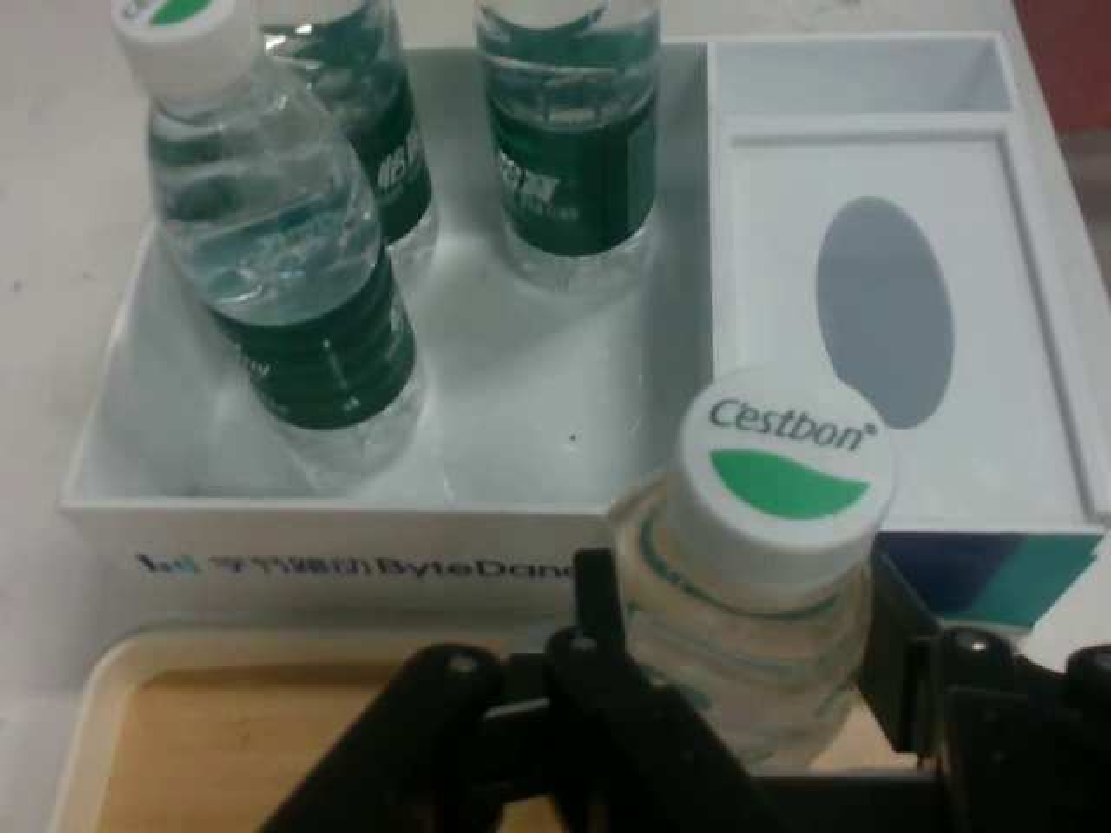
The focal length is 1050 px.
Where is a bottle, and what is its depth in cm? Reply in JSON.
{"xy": [573, 65], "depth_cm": 33.2}
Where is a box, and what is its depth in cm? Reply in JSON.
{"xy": [561, 394], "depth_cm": 40.6}
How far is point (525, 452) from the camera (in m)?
0.394
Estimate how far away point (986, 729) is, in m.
0.111
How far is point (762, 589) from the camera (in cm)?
14.8
